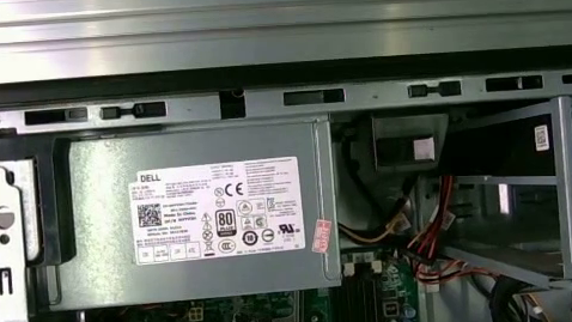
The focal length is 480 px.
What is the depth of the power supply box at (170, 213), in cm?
21.7
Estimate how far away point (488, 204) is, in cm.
37.1
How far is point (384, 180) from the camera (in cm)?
37.1
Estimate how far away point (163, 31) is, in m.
0.370
